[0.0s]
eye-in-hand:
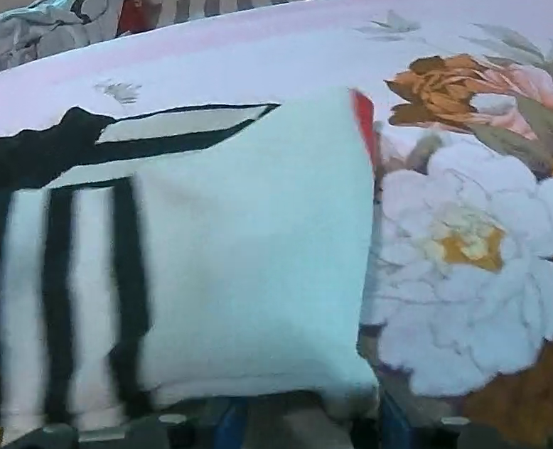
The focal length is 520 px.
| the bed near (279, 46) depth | 41.8 cm |
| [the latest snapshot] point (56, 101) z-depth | 40.4 cm |
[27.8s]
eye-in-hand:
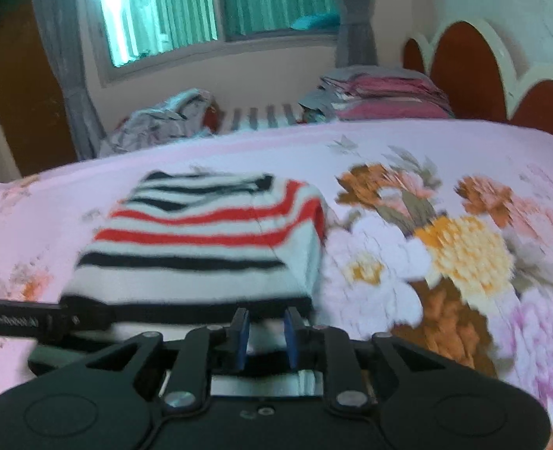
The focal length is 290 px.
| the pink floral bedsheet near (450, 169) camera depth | 36.5 cm |
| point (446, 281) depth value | 22.4 cm |
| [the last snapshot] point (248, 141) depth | 50.2 cm |
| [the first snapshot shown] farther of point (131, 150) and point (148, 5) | point (148, 5) |
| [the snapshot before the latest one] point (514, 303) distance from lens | 18.8 cm |
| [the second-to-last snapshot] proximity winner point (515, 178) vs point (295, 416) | point (295, 416) |
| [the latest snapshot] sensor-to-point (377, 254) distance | 26.2 cm |
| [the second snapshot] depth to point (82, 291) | 17.4 cm |
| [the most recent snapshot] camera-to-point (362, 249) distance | 26.9 cm |
